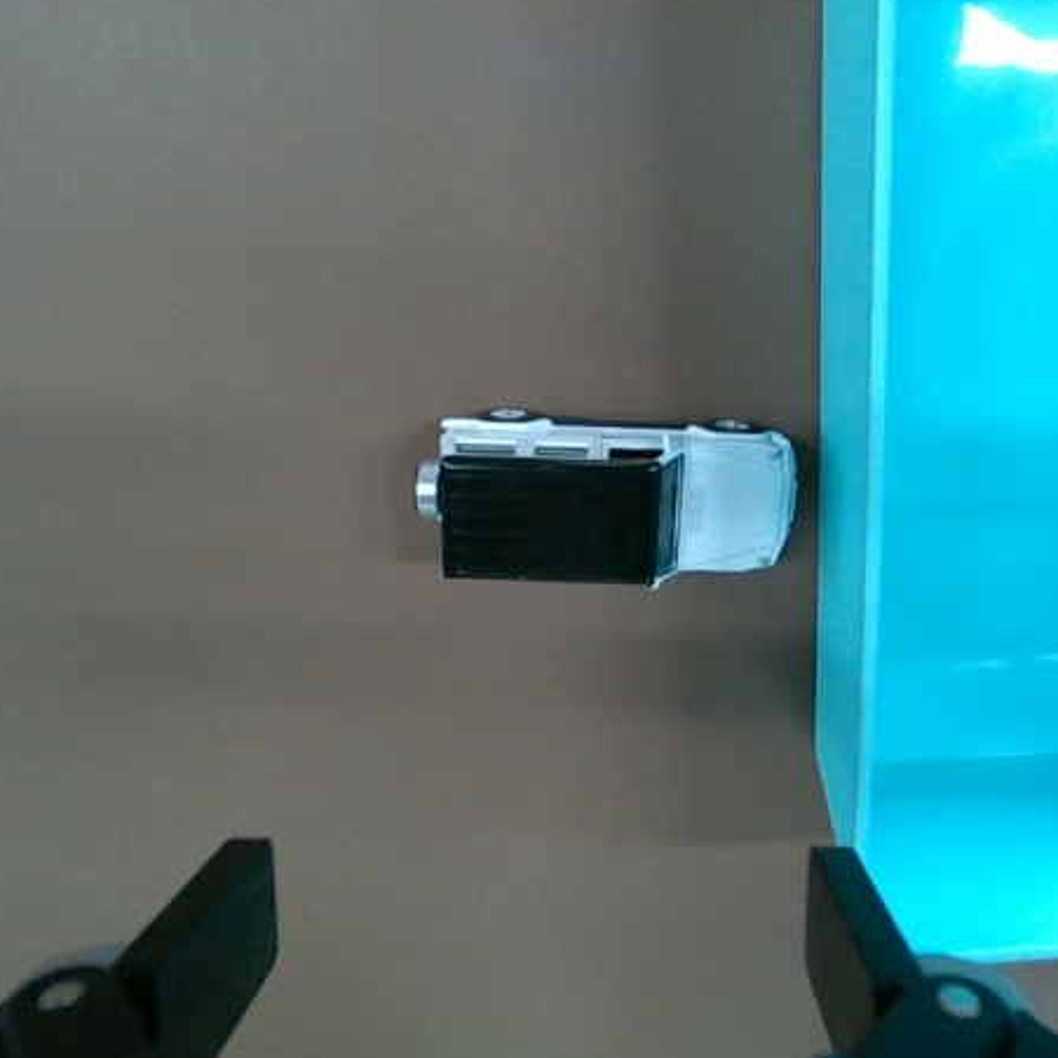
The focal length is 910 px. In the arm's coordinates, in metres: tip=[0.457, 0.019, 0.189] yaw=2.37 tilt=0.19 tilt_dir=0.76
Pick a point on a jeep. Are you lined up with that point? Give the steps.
Jeep: at (608, 500)
Where the gripper would land: (574, 576)
Error right in the image: about 0.012 m
Error up in the image: about 0.027 m
Image right, in the arm's axes = (cos(yaw), sin(yaw)) = (cos(2.37), sin(2.37)) = (-0.717, 0.697)
Image up, in the arm's axes = (-sin(yaw), cos(yaw)) = (-0.697, -0.717)
Move = error right * image right + error up * image up = 0.012 * (-0.717, 0.697) + 0.027 * (-0.697, -0.717) = (-0.027, -0.011) m
New position = tip + move = (0.457, 0.019) + (-0.027, -0.011) = (0.430, 0.008) m
Distance to move = sqrt((-0.027)^2 + (-0.011)^2) = 0.029 m
Lined up (within 0.02 m)? 0.029 >= 0.02, so no
